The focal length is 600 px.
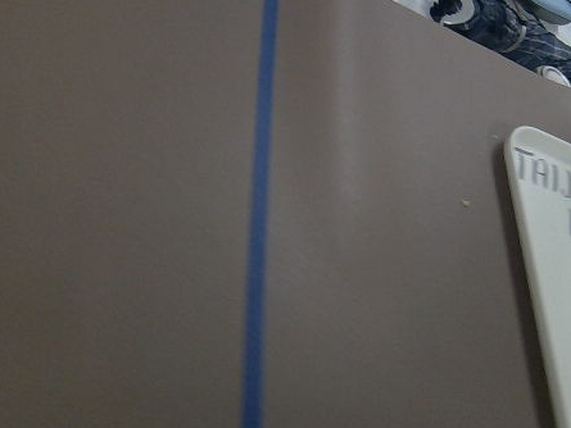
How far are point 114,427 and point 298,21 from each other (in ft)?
0.932

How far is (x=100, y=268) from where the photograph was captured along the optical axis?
28.6 cm

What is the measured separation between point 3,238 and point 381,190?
0.706ft

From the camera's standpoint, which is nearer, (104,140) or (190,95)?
(104,140)

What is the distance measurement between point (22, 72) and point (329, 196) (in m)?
0.179

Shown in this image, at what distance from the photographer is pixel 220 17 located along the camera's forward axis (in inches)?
15.11

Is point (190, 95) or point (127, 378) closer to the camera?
point (127, 378)

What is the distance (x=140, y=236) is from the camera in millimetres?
300

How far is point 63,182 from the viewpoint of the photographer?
0.970 feet

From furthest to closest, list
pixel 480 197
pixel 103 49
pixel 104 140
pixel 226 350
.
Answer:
pixel 480 197 → pixel 103 49 → pixel 104 140 → pixel 226 350

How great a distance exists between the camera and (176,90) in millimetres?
345

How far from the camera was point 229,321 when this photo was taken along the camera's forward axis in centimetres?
30.0

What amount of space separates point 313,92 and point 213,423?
0.702ft

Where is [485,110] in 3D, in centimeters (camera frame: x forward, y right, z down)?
(45.4, 15.5, -8.0)

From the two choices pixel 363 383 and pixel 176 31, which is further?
pixel 176 31

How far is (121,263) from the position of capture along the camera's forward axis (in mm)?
291

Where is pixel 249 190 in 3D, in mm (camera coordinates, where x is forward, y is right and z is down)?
(337, -20, -13)

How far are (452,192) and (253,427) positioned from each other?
0.682ft

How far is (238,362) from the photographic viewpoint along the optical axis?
0.961ft

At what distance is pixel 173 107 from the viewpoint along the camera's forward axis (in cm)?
34.0

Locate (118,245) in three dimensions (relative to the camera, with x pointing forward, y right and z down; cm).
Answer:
(29.4, -8.1, 1.5)

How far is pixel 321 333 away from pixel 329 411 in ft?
0.129

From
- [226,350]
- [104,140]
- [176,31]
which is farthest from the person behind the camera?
[176,31]
